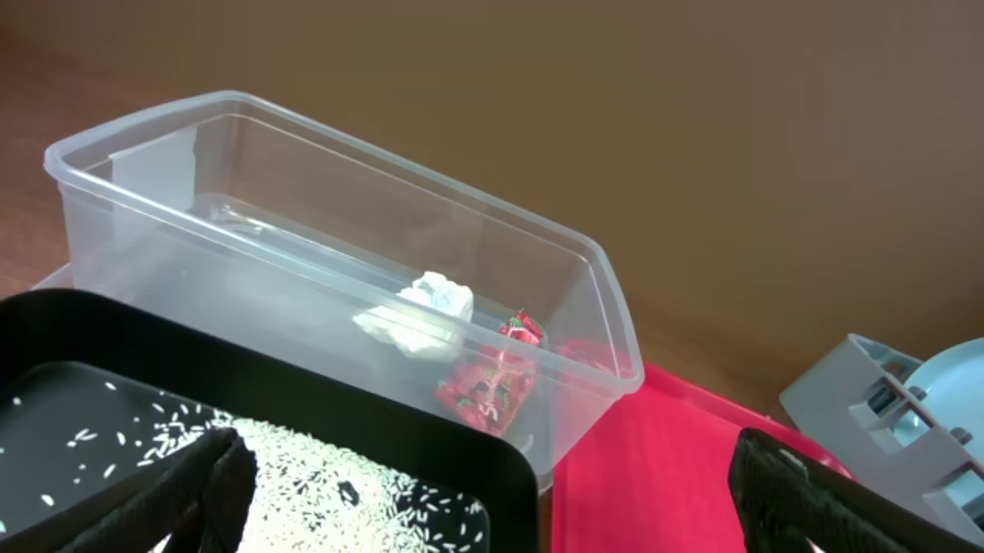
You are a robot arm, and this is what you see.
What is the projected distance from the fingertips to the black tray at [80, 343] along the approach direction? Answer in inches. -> Roughly 5.6 in.
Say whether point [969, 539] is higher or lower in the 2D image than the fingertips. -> In the 2D image, point [969, 539] appears lower than the fingertips.
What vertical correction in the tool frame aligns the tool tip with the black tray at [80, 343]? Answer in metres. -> Move the gripper 0.070 m down.
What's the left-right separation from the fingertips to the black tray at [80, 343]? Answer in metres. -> Something like 0.212 m left.
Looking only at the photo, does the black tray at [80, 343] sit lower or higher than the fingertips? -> The black tray at [80, 343] is higher in the photo.
